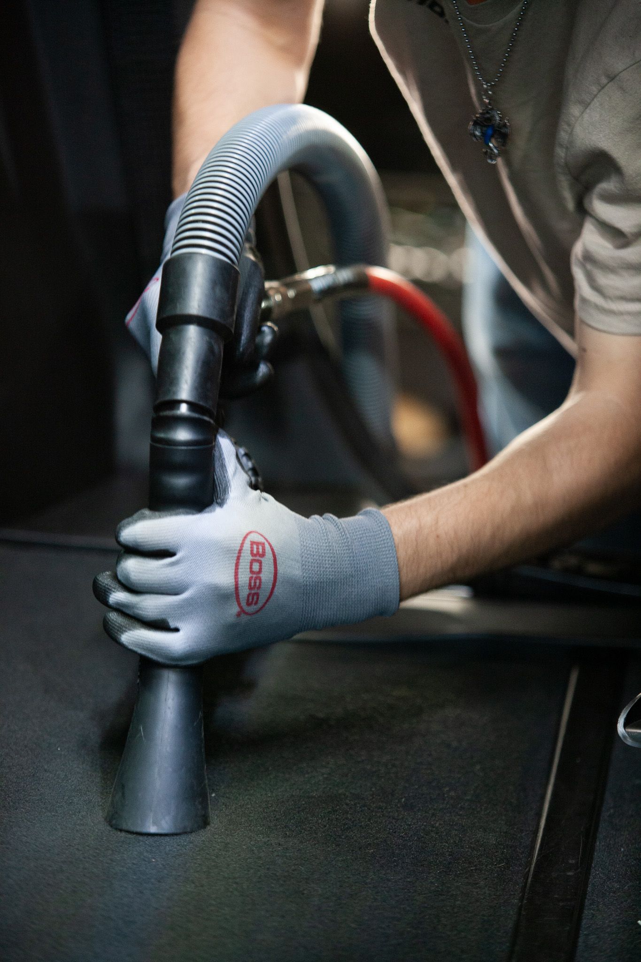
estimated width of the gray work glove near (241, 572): 4.6 inches.
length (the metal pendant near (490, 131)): 1.7 inches.
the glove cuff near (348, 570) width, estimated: 2.6 inches.
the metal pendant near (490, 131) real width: 1.0 inches.
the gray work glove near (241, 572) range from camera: 24.1 inches.
